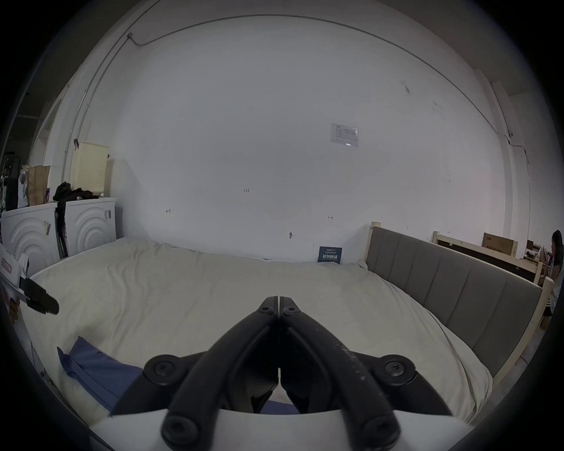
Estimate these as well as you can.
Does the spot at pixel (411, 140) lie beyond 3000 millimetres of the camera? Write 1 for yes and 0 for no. 0
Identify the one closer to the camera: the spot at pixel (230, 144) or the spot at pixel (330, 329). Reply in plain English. The nearer one is the spot at pixel (330, 329).
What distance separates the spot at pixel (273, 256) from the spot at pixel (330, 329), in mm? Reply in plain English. I get 761 millimetres.
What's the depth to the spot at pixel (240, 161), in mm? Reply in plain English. 1095 millimetres from the camera.
